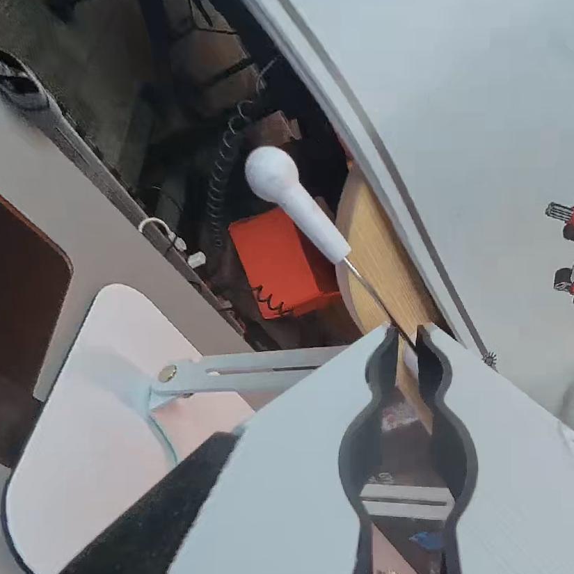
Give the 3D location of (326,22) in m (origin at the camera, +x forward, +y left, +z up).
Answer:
(0.132, -0.011, 0.054)

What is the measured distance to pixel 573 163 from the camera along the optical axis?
0.15 metres

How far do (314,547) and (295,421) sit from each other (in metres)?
0.03

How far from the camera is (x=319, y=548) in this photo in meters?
0.07

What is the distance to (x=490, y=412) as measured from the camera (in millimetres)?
94

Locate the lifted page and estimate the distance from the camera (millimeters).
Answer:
(426, 45), 135 millimeters

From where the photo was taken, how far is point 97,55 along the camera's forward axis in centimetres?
203.4

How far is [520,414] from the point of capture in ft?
0.30

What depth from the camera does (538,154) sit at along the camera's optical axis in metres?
0.15

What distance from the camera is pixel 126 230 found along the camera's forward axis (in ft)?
1.20

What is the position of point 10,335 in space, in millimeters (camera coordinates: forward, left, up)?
(253, 106, -23)

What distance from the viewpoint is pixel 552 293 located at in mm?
165

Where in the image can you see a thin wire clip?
(296, 204)
